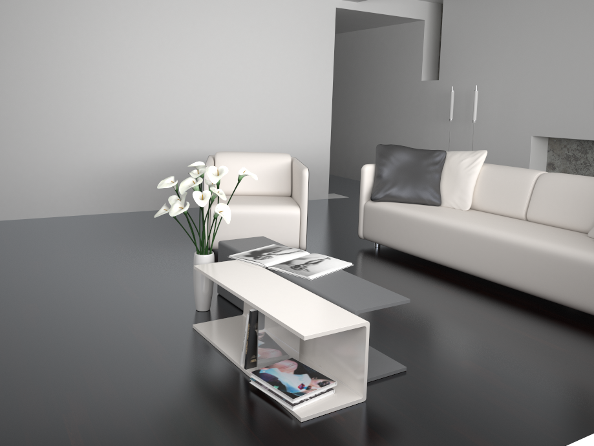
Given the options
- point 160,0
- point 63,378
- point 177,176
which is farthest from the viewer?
point 177,176

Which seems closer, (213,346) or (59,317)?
(213,346)

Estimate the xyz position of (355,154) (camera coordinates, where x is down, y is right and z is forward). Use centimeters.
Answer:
(-104, 89, 865)

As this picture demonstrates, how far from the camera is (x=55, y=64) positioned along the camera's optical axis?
5026mm

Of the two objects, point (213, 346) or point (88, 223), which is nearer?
point (213, 346)

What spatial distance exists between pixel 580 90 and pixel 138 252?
4.39m

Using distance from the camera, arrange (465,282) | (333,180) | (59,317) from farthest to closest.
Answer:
(333,180) > (465,282) > (59,317)

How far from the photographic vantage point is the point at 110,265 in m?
3.86

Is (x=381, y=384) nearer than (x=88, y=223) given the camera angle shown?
Yes

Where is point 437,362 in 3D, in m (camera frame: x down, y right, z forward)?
(0.61, 0.62, 2.62)

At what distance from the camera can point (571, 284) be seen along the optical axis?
315 centimetres

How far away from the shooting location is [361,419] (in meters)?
2.14

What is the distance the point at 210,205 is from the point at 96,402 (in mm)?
1081

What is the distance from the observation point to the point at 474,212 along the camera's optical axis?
4.19m

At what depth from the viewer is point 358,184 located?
26.9 feet

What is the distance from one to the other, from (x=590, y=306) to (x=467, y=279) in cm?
88

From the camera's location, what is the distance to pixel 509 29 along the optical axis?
6061mm

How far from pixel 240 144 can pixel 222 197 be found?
11.1 feet

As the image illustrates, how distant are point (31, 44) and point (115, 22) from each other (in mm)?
775

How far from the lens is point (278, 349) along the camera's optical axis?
2.46 m

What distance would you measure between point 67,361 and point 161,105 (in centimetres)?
360

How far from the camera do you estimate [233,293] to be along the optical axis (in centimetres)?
248

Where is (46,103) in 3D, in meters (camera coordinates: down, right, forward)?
(-1.08, -2.28, 5.06)
